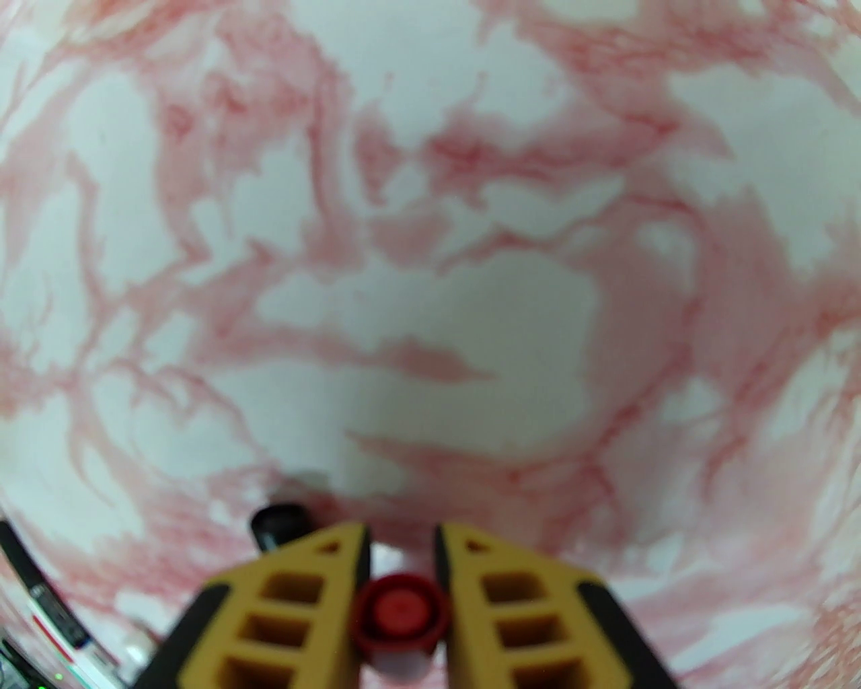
Input: Does the ray from the fingers go within 50mm of the black cap located at (282, 521)?
1) Yes
2) No
Output: 1)
Input: Estimate how far the red cap located at (400, 611) sits to the left or right of the gripper tips. Answer in millimeters.
Output: 3mm left
